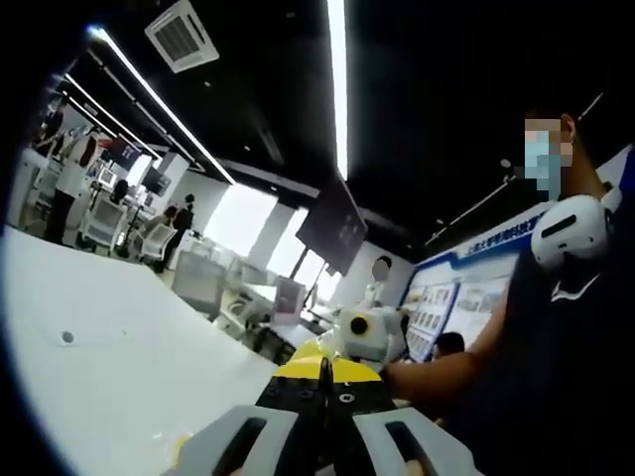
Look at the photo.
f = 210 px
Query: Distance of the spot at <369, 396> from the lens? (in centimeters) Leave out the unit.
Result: 6.4
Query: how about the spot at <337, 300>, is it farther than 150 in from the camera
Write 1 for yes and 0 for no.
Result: 1
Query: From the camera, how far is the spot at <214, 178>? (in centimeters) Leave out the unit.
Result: 514.1
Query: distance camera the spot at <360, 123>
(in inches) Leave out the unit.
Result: 82.2
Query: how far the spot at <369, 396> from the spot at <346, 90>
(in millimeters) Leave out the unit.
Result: 1852
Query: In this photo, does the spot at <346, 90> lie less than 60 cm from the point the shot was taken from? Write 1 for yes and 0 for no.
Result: 0
